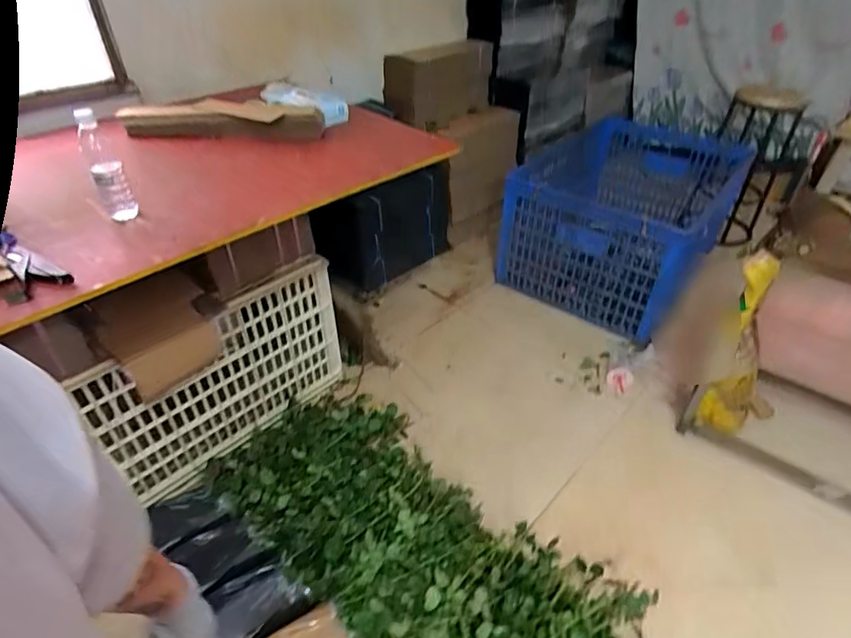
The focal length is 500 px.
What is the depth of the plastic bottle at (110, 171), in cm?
104.3
